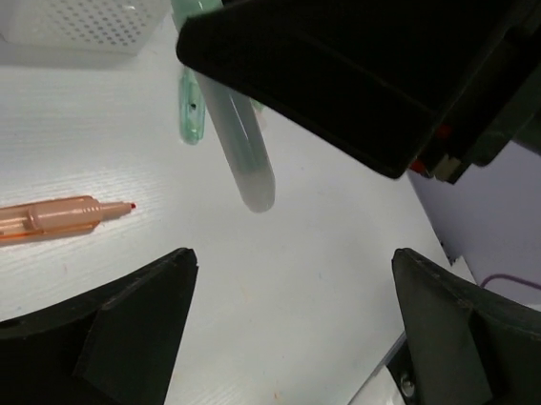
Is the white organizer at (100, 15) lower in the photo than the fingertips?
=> no
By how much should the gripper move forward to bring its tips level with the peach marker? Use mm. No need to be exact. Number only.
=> 93
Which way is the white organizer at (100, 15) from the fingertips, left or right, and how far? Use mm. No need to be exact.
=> 170 left
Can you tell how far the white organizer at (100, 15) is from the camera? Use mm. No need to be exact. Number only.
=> 315
